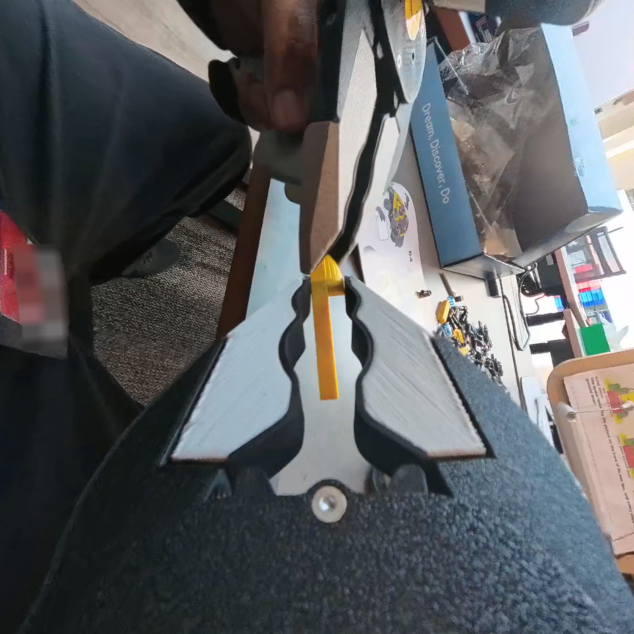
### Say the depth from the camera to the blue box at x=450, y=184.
39.2cm

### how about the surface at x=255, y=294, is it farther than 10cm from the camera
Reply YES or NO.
YES

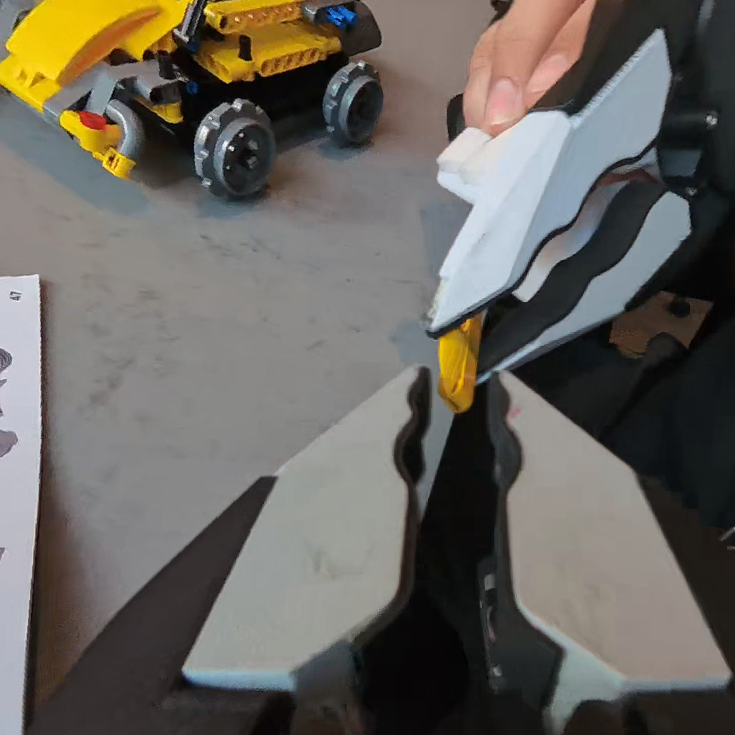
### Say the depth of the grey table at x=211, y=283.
22.7cm

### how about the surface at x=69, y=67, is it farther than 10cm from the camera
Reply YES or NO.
YES

